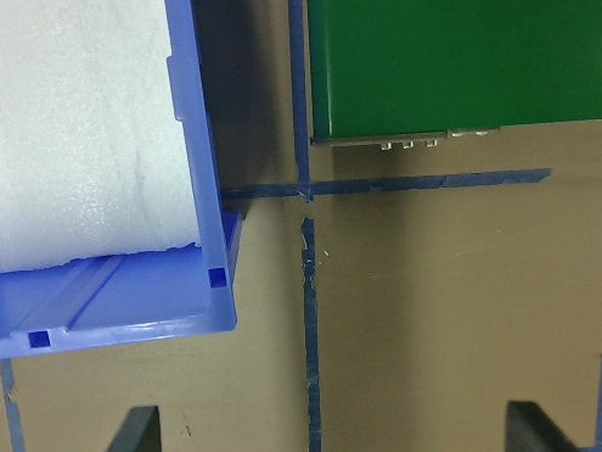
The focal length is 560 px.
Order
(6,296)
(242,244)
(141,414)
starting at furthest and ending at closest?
(242,244), (6,296), (141,414)

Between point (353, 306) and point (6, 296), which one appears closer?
point (6, 296)

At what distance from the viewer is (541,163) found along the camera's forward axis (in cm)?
42.2

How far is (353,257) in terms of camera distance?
43.0 centimetres

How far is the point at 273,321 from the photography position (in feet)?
1.440

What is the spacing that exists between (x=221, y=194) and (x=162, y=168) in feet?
0.177

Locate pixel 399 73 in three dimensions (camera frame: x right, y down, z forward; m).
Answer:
(0.058, -0.089, 0.330)

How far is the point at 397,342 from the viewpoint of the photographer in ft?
1.474

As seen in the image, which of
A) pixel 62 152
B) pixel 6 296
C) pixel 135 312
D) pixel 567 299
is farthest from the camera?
pixel 567 299

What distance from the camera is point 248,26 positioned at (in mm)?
386

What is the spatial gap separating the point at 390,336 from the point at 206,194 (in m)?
0.234

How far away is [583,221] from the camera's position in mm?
435

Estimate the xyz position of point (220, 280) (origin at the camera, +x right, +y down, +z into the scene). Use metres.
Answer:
(-0.041, 0.028, 0.285)

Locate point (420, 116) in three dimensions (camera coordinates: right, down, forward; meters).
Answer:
(0.071, -0.065, 0.336)

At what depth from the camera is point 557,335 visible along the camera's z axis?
45.7 centimetres

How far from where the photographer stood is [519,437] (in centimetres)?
13.7

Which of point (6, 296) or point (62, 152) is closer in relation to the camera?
point (6, 296)

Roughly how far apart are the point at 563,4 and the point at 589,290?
22.8cm

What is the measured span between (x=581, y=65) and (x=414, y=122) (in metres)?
0.104

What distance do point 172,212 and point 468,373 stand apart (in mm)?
268

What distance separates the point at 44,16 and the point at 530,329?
1.373 ft

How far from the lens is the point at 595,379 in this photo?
1.537 ft

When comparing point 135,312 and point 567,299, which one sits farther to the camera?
point 567,299
